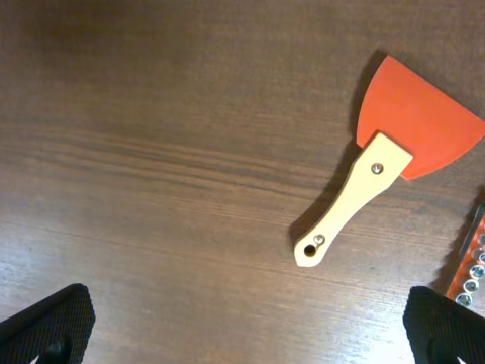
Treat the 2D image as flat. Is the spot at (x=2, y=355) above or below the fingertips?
Below
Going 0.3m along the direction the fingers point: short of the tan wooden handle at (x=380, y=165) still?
No
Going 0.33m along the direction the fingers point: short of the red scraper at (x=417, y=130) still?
No
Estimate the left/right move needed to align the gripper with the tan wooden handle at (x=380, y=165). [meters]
0.110m right
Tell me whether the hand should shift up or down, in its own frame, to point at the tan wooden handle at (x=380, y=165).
Down
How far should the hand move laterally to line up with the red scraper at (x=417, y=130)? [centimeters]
13.8cm right
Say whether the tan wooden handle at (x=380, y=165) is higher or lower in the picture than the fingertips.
Higher
